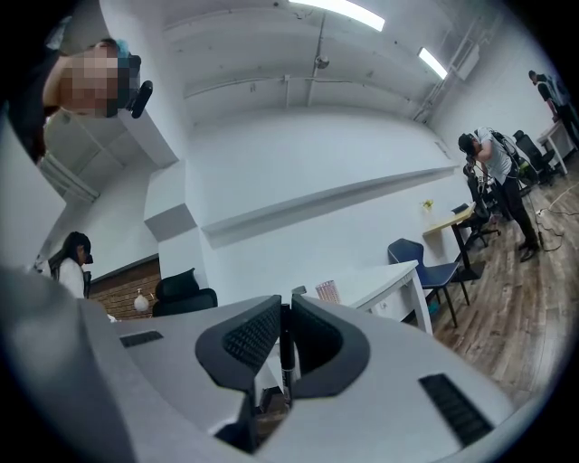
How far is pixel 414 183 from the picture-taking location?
163.1 centimetres

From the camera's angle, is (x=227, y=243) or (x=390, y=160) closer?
(x=227, y=243)

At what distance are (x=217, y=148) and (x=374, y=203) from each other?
6.155ft

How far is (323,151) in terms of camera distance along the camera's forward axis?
4.495 ft

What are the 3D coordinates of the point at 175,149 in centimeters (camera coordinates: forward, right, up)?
(94.4, -107.5, 74.4)

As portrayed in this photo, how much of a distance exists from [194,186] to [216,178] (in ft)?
0.725

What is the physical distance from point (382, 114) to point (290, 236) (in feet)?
10.899

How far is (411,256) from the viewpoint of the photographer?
1063mm

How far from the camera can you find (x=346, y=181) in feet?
4.074

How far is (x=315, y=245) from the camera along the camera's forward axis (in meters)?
1.172

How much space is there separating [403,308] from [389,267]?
82.9 centimetres

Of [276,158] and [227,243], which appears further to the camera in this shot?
[276,158]

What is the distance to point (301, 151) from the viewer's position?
1340 mm

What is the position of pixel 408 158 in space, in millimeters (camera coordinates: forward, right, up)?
(1576, 1827, 1088)

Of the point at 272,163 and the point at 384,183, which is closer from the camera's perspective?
the point at 272,163

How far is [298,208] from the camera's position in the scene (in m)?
1.284

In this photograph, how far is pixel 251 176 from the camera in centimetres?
117.3

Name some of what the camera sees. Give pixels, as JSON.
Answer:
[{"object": "slim black marker", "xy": [286, 362]}]
